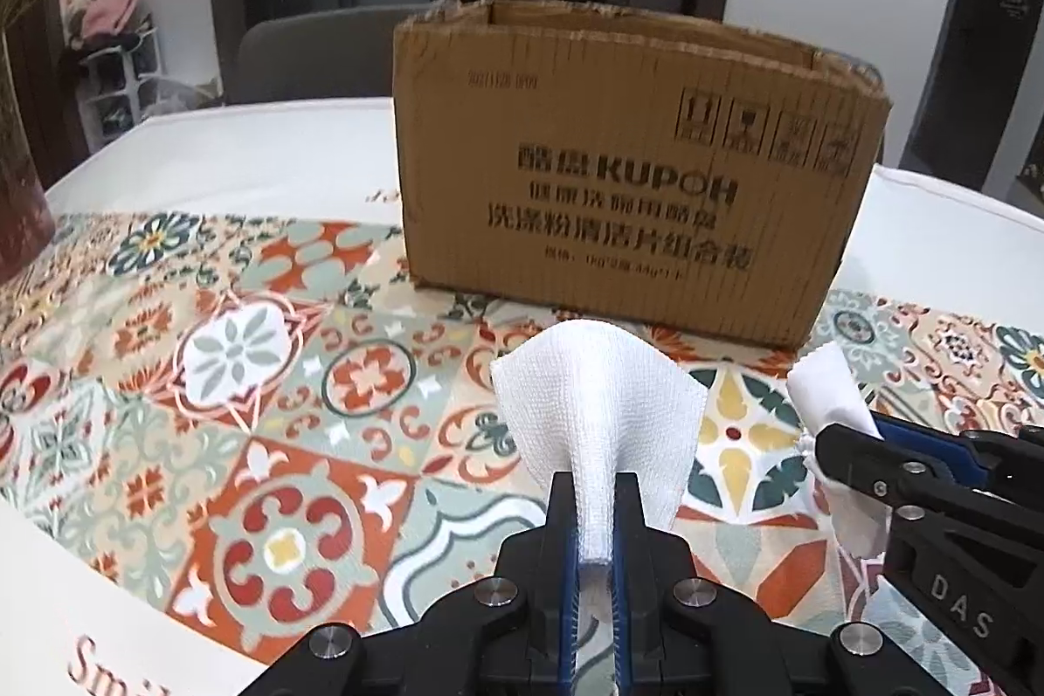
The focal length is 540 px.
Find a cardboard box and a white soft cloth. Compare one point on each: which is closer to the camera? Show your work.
Cardboard box: at (616, 162), depth ≈ 23.3 cm
White soft cloth: at (591, 403), depth ≈ 13.2 cm
Comparison: 13.2 < 23.3
Closer: white soft cloth
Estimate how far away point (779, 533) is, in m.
0.21
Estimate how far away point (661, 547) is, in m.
0.09
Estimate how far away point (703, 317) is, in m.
0.28
